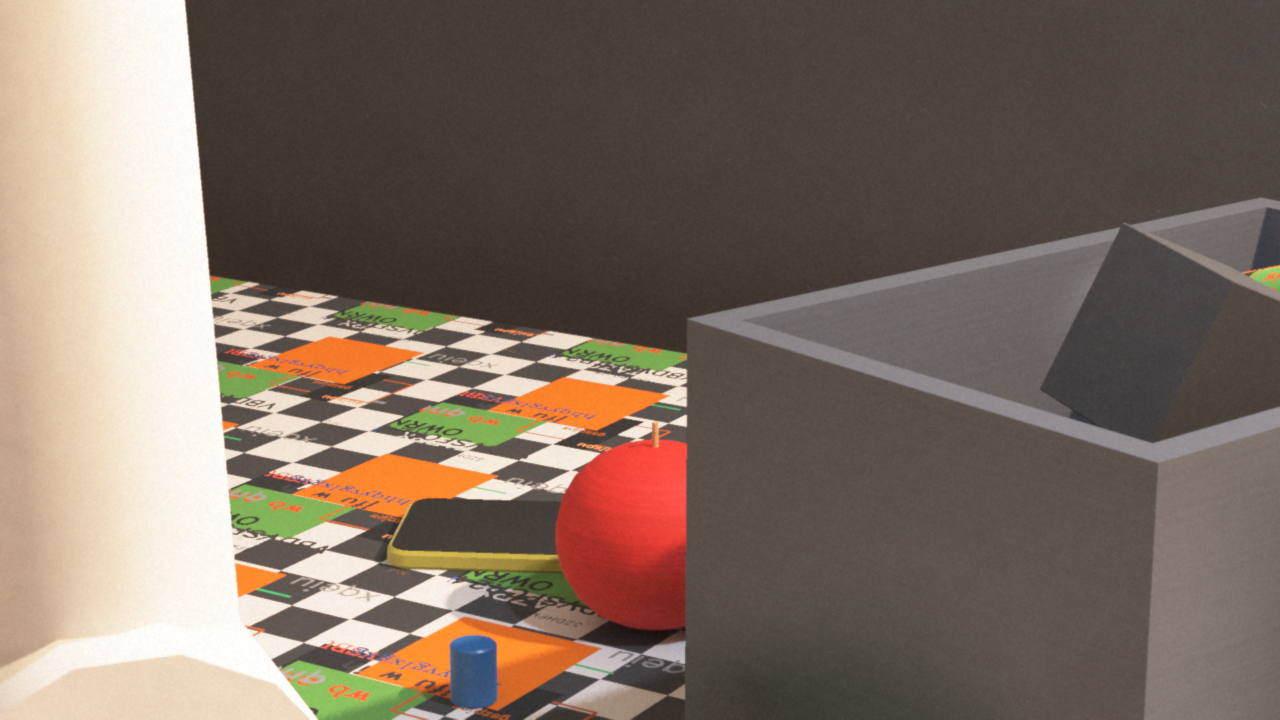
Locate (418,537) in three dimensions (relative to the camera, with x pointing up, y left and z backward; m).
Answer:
(-0.077, 0.096, -1.156)

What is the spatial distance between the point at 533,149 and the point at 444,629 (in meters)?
0.572

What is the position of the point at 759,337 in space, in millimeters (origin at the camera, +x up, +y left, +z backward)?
(7, -38, -857)

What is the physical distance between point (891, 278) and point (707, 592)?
0.130 metres

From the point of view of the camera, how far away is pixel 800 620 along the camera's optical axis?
2.824 ft

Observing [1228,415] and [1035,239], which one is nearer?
[1228,415]

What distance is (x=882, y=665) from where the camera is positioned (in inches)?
32.82

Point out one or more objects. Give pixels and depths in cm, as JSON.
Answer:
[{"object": "cylinder", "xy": [473, 671], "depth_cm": 99.1}]

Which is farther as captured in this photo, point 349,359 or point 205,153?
point 205,153

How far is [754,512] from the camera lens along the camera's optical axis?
0.870 meters

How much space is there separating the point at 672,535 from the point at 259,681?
0.493 metres

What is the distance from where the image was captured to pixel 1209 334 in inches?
34.04

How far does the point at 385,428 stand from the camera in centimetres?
133.8

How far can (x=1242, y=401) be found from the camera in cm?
88.7

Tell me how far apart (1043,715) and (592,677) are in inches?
11.00

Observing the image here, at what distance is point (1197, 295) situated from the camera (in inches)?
34.28

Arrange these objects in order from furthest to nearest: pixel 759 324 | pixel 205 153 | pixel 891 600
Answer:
pixel 205 153
pixel 759 324
pixel 891 600

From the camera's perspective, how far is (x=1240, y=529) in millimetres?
761
